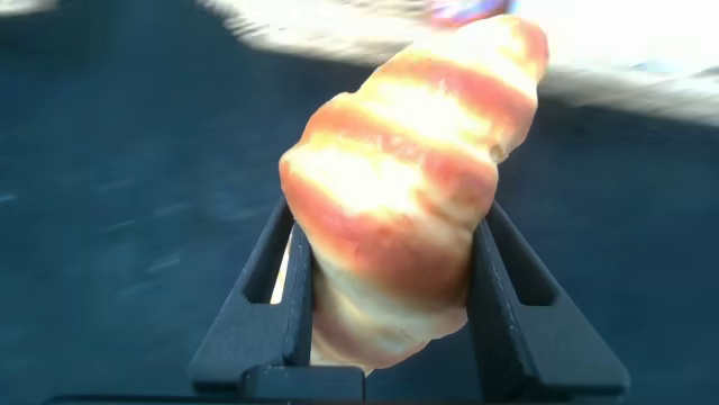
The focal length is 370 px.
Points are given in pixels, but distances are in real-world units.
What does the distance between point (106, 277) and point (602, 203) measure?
33.1 centimetres

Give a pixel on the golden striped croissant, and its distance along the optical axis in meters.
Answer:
(416,169), 0.086 meters

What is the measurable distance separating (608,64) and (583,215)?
96 millimetres

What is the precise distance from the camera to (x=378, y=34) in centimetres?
20.4

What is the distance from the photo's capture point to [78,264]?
230 mm

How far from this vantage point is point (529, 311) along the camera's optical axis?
74 millimetres

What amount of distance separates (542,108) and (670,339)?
204 mm

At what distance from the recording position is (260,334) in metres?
0.07

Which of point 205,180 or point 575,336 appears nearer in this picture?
point 575,336

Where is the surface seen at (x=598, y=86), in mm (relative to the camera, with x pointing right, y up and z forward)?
(150, 75, 225)

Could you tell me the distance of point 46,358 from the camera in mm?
242

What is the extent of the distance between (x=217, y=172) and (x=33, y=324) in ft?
0.53

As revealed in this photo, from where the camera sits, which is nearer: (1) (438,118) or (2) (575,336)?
(2) (575,336)

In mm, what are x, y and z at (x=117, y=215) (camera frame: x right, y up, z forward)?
(-149, -6, 225)

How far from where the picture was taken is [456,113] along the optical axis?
0.300 ft

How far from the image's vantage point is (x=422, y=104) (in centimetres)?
9.2

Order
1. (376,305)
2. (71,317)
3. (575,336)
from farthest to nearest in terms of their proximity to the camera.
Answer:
(71,317) → (376,305) → (575,336)

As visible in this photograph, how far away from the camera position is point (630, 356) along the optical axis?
0.890 feet
